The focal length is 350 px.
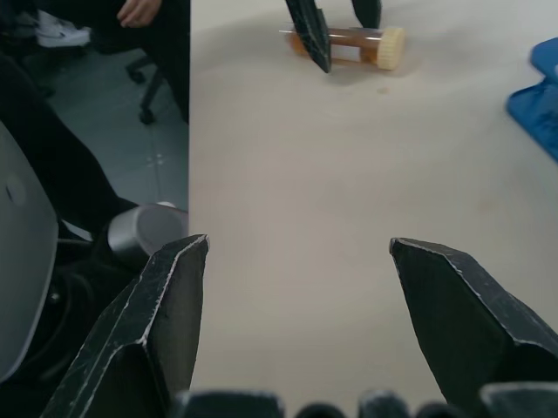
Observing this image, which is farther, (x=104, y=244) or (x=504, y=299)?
(x=104, y=244)

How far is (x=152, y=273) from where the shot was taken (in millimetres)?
68

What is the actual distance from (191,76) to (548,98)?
304 mm

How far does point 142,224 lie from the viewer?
0.399 metres

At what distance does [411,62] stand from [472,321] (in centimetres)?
28.3

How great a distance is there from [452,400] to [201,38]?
0.411 meters

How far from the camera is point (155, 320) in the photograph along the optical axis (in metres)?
0.060

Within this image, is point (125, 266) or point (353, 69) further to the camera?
point (125, 266)

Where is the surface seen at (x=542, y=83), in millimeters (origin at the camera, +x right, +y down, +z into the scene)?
(191, -89, 241)

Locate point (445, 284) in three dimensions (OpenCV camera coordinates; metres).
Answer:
(0.036, 0.016, 0.073)

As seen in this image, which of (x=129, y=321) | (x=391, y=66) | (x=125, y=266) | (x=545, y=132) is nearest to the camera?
(x=129, y=321)

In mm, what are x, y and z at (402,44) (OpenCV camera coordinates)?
(115, -147, 305)

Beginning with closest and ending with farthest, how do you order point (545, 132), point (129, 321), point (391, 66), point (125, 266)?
point (129, 321) → point (545, 132) → point (391, 66) → point (125, 266)

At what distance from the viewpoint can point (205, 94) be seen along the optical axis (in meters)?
0.329

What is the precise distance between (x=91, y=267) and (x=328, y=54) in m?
0.315

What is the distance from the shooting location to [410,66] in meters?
0.290

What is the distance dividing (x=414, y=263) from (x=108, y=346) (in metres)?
0.071

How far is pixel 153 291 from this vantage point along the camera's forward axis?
64 millimetres

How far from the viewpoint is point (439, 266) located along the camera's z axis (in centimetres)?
7.5

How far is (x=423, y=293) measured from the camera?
83mm

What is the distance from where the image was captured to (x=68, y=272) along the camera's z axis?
1.100 ft

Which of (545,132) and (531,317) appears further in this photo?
(545,132)

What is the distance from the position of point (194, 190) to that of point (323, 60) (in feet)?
0.486
